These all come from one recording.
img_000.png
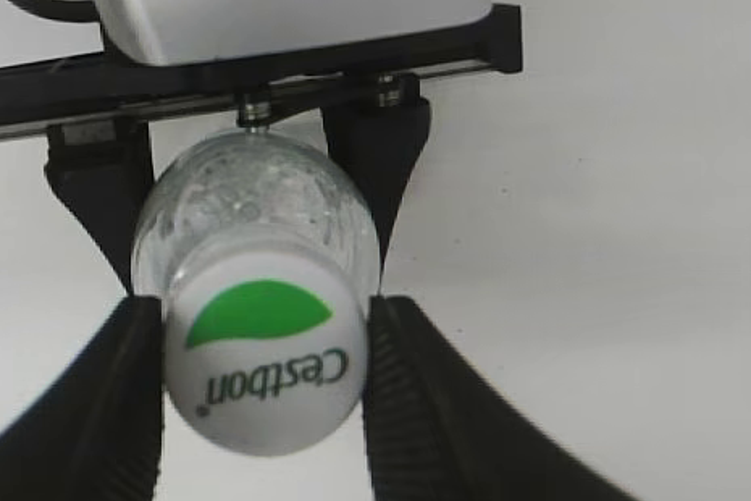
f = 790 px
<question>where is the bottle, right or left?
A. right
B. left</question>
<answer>B. left</answer>
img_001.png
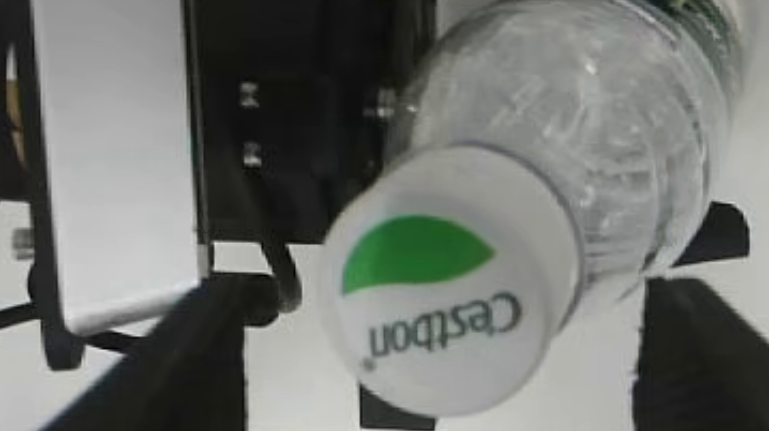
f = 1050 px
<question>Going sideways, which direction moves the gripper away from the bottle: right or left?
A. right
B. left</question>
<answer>B. left</answer>
